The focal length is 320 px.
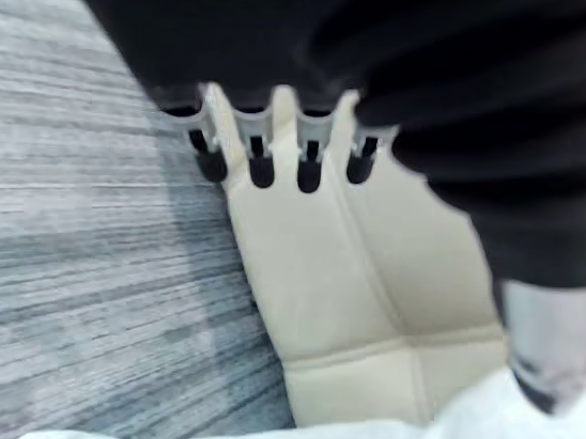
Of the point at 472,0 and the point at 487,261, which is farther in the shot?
the point at 487,261

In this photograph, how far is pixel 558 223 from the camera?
0.063 m

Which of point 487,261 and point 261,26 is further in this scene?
point 487,261

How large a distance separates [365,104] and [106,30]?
4.7 centimetres

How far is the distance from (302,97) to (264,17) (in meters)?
0.021

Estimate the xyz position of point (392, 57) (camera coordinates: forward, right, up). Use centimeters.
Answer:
(5.0, 1.5, 2.4)

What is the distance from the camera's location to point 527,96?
53mm

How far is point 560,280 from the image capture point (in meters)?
0.073

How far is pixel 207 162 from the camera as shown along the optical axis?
153mm

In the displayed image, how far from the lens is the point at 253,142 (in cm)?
16.6

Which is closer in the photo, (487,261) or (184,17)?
(184,17)

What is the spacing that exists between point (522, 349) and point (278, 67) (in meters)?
0.107

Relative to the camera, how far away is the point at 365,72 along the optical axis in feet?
0.179

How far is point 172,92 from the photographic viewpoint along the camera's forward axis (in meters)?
0.078

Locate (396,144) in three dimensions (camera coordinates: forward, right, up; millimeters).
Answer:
(61, 19, 14)

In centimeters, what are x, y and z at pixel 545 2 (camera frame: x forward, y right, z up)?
(4.5, 3.5, 3.0)

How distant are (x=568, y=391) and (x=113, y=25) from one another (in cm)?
15.4

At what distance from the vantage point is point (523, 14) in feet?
0.154

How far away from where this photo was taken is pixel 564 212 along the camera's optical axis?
2.43 inches

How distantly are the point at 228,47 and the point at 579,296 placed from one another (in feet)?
0.330
